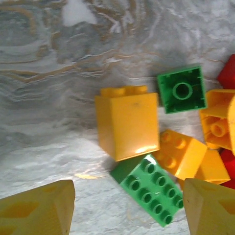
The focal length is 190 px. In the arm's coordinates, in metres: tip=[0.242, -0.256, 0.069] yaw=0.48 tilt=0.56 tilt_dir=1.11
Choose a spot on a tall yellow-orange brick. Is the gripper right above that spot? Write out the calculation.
Tall yellow-orange brick: at (128, 125)
Where the gripper would land: (94, 157)
Offset right in the image ≈ 0.011 m
Offset up in the image ≈ 0.028 m
Image right, in the arm's axes = (cos(yaw), sin(yaw)) = (cos(0.48), sin(0.48)) = (0.887, 0.462)
Image up, in the arm's axes = (-sin(yaw), cos(yaw)) = (-0.462, 0.887)
Move = offset right * image right + offset up * image up = 0.011 * (0.887, 0.462) + 0.028 * (-0.462, 0.887) = (-0.003, 0.030) m
Target = tip + move = (0.242, -0.256) + (-0.003, 0.030) = (0.239, -0.226) m
Length of the move = sqrt((-0.003)^2 + 0.030^2) = 0.030 m
Lined up (within 0.02 m)? 0.030 >= 0.02, so no
